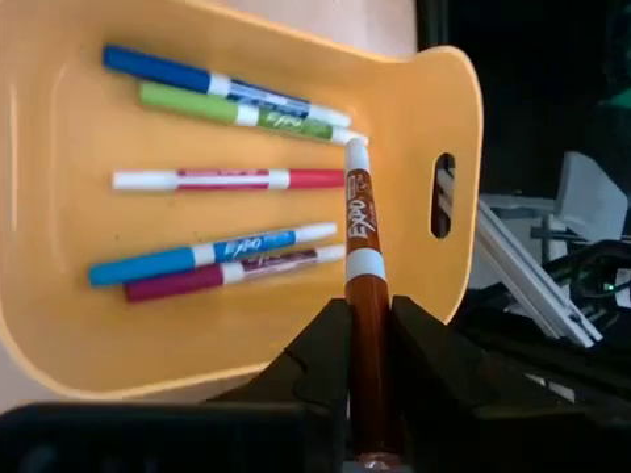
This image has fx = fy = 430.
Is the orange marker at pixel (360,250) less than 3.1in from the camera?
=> No
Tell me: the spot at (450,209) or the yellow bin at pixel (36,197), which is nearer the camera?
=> The yellow bin at pixel (36,197)
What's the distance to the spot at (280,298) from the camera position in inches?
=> 9.0in
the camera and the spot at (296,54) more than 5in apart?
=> Yes
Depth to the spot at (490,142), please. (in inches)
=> 25.6in
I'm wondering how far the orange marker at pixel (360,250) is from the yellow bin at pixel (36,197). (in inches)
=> 5.6in
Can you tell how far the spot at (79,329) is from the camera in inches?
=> 6.3in
